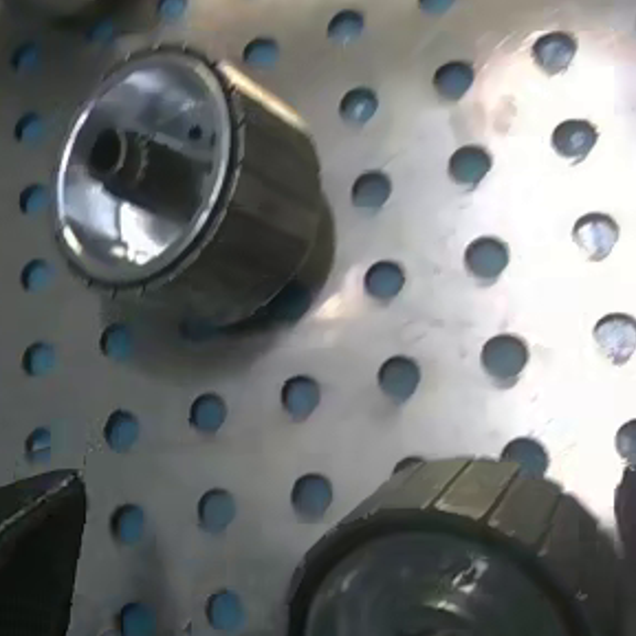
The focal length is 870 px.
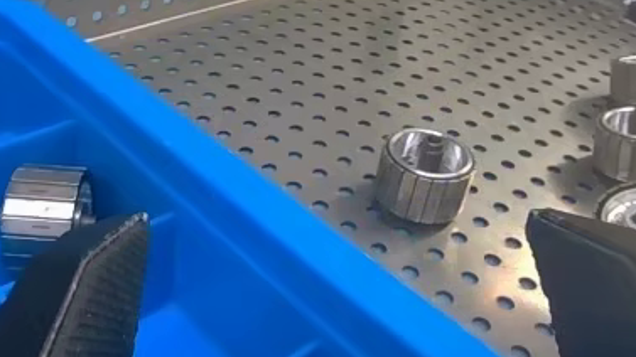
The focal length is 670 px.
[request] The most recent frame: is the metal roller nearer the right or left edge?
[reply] right
